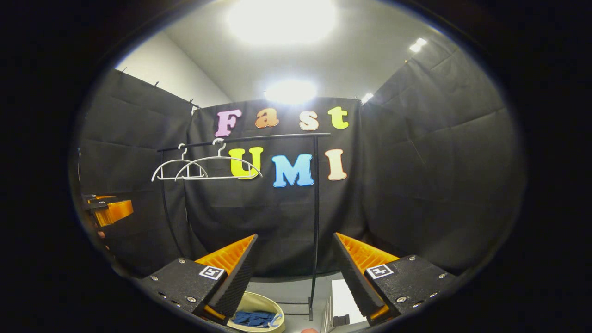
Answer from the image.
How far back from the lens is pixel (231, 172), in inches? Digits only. 47.0
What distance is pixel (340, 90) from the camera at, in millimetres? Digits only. 2721
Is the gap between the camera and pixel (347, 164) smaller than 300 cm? yes
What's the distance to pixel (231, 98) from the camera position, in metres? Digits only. 2.765
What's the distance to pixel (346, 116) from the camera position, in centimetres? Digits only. 133.7
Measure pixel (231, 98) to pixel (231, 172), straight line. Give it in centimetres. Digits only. 261.7
